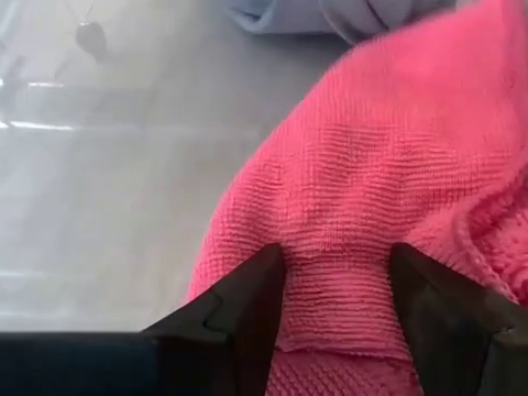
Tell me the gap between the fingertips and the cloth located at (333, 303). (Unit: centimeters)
1.5 centimetres.
